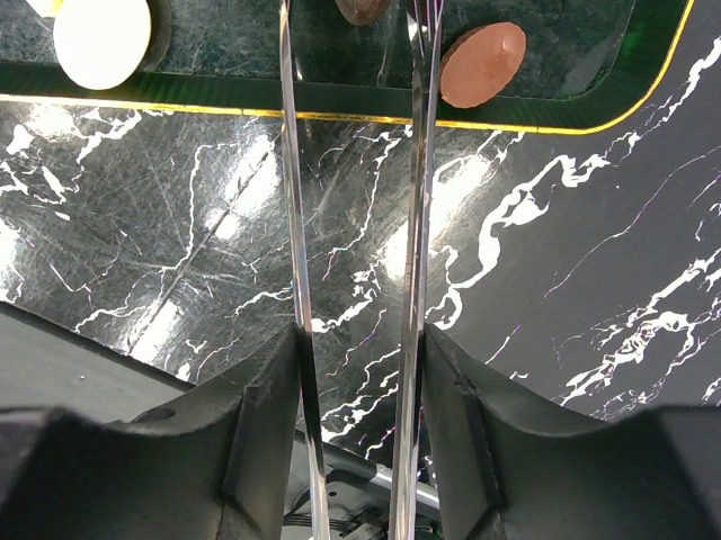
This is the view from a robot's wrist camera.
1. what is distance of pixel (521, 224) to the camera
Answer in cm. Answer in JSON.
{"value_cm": 23.2}
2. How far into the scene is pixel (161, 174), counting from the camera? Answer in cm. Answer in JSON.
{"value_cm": 20.1}
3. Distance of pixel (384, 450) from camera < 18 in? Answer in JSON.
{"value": true}
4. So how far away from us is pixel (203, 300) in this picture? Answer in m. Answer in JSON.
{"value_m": 0.238}
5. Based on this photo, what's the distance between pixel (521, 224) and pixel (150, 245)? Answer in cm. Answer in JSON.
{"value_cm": 19.0}
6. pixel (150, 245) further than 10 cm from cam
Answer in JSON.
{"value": true}
